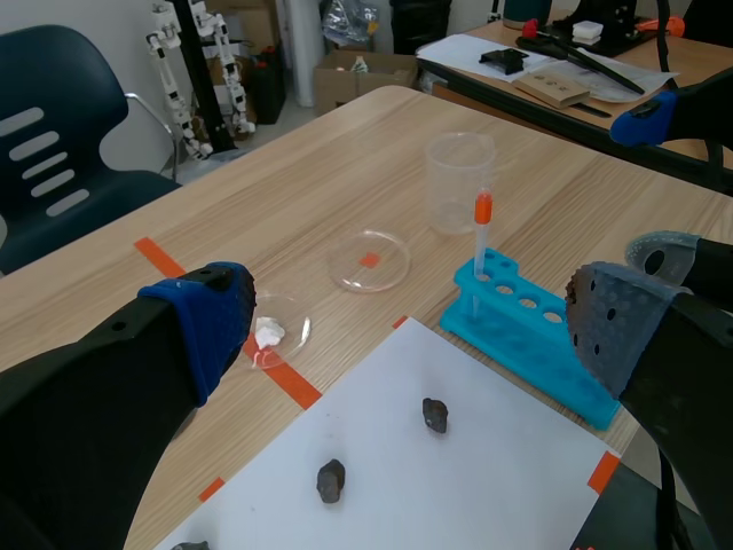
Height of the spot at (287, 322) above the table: 0 millimetres.
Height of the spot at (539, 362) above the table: 15 millimetres.
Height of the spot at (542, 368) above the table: 15 millimetres.
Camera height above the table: 345 millimetres.
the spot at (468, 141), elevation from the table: 89 millimetres.
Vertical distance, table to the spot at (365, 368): 0 millimetres.
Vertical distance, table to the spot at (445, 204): 39 millimetres.
